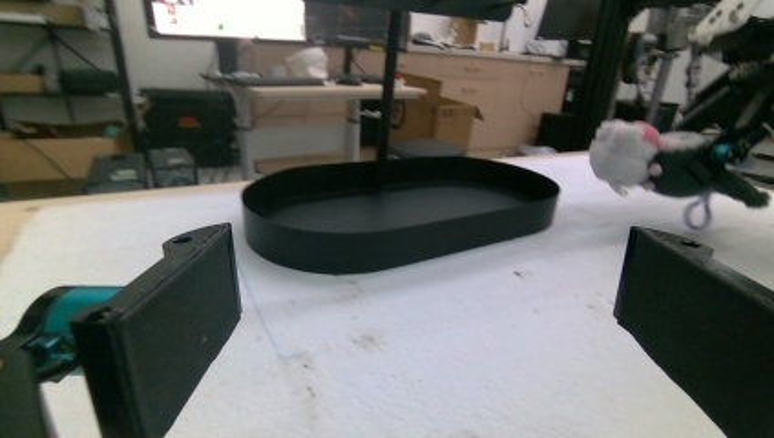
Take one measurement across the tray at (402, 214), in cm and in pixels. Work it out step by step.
Actual span ≈ 25.4 cm
Edge pixels: (243, 226), (556, 203)
Apparent span = √((556 - 243)² + (226 - 203)²) = 314 px
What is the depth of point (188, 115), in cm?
246.7
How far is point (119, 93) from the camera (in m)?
2.386
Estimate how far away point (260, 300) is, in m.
0.230
